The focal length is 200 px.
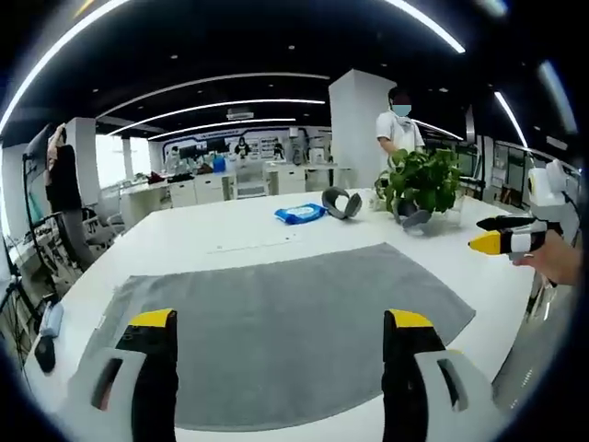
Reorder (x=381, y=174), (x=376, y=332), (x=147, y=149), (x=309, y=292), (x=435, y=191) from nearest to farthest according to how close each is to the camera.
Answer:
(x=376, y=332)
(x=309, y=292)
(x=435, y=191)
(x=381, y=174)
(x=147, y=149)

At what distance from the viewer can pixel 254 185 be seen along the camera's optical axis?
2732 mm

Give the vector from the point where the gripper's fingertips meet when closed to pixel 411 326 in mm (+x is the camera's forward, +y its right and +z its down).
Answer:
(-47, 69, 4)

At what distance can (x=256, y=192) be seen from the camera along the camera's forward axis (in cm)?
273.9

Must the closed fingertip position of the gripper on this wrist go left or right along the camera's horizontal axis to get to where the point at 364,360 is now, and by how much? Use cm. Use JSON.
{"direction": "right", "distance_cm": 10.5}

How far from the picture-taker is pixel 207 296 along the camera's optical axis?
13.31 inches

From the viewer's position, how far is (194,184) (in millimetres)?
2492

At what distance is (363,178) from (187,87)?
4150 millimetres

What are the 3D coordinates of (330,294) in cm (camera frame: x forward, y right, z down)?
(33.6, 8.0, 12.8)

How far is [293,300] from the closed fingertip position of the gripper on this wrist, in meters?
0.219

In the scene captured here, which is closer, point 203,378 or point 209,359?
point 203,378

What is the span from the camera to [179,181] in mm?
2494

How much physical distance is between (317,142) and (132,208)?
5.151 metres

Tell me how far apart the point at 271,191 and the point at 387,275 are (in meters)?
2.646

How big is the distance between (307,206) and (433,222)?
541 mm

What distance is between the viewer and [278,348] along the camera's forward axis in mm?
230

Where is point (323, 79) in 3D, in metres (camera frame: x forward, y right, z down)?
(3.539, 0.840, -3.332)

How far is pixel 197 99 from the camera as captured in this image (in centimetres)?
385.1

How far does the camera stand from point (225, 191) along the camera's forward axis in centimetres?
270.2

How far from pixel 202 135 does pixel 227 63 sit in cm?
333.9

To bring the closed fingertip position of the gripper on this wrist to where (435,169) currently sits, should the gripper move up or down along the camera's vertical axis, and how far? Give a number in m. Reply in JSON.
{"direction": "up", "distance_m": 0.239}

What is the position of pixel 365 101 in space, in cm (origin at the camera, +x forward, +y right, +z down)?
(278.2, 141.0, -218.9)

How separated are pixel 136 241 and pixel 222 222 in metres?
0.365

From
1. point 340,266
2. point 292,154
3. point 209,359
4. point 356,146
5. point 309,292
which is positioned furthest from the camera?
point 292,154

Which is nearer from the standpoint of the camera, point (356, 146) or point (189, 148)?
point (356, 146)

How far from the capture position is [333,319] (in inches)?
10.91

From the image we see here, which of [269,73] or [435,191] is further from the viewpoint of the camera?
[269,73]
